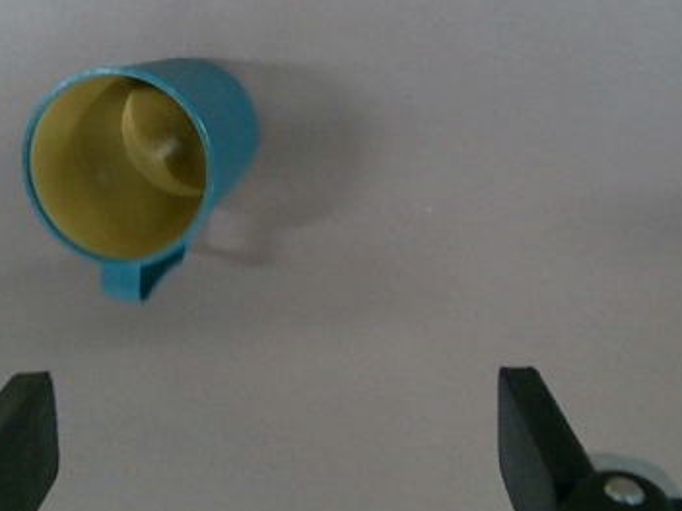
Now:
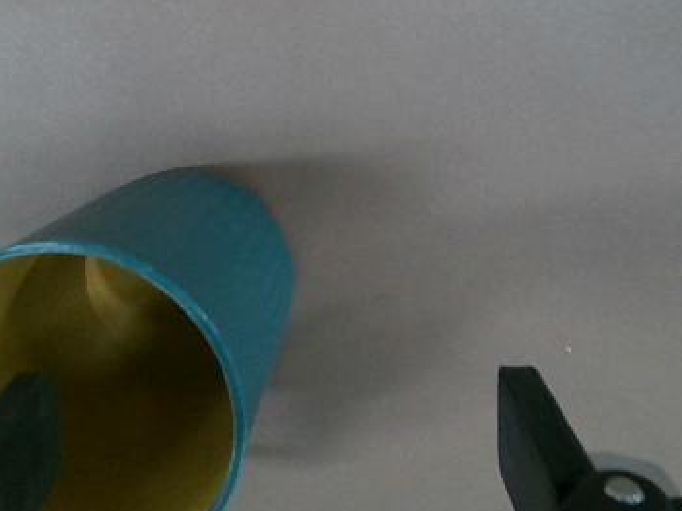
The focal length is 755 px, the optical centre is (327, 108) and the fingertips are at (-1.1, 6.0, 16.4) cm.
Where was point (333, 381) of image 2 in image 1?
[272, 211]
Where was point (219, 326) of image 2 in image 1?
[210, 140]
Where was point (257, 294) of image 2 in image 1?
[234, 136]
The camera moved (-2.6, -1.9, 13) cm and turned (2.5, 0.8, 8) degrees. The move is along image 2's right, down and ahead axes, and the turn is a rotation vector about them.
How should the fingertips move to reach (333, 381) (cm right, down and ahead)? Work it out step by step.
Match in image 1: (272, 211)
Lens distortion: small
Corrected for the turn = (272, 211) rotated by (-2.5, -0.8, -8) degrees = (278, 252)
Shift in y = 252 - 381 = -129 px
Pixels from centre = 252 - 108 = 144 px
Depth = (focal length * move down - pixels from centre * move ahead) / shift = (755 * (-1.9) - 144 * 13) / (-129) = (-1434.5 - 1872) / (-129) = -3306.5 / (-129) = 25.6 cm
Right of the camera = (x - centre x) * depth / focal length = (333 - 327) * 25.6 / 755 = 0.2 cm
Down from the camera = (y - centre y) * depth / focal length = (381 - 108) * 25.6 / 755 = 9.3 cm
Offset = (right, down, depth) - fingertips = (0.2, 9.3, 25.6) - (-1.1, 6.0, 16.4) = (1.3, 3.3, 9.2) cm
If I closed now, would that point be between the fingertips? no
